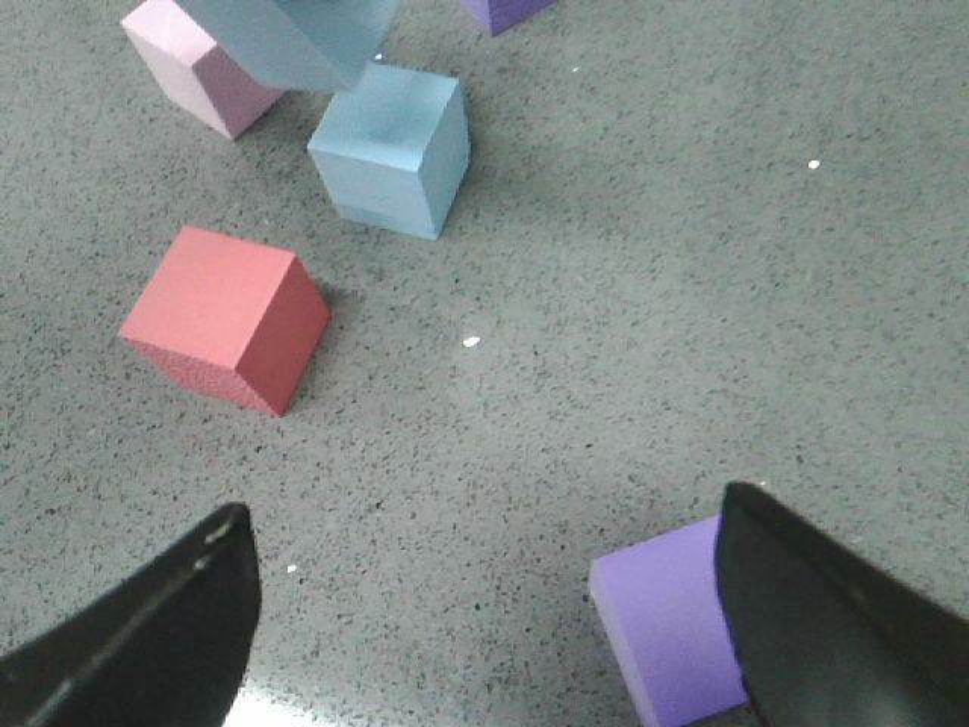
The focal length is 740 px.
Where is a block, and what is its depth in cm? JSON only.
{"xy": [230, 317], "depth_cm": 33.5}
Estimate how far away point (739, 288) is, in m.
0.384
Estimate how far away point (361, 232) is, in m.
0.421
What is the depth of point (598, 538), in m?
0.336
